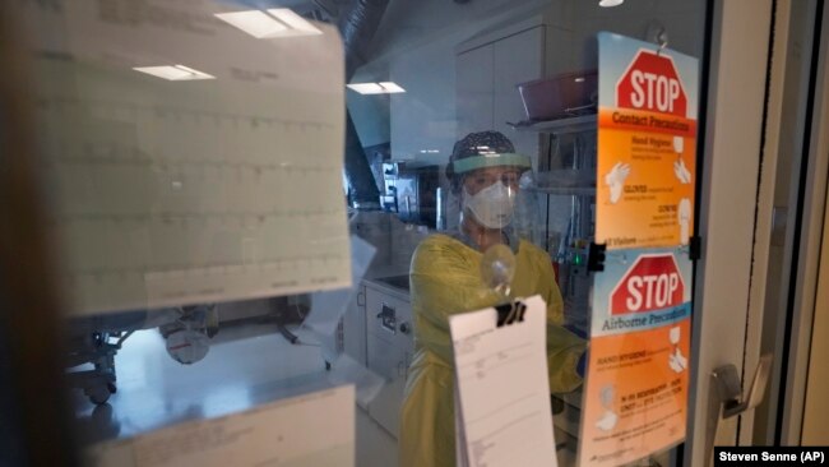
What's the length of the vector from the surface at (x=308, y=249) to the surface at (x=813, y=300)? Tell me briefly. Around 166.7 cm.
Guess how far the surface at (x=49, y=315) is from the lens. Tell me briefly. About 54.8 cm.
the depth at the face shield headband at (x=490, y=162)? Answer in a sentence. It's about 119.6 cm away.
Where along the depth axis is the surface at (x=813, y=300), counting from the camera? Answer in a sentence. It's about 156.4 cm away.
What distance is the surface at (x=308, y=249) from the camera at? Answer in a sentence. I'd estimate 72.3 cm.
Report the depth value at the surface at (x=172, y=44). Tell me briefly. Roughly 62.1 cm from the viewpoint.
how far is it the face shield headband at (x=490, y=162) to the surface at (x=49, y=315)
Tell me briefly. Roughly 91.7 cm in a straight line.
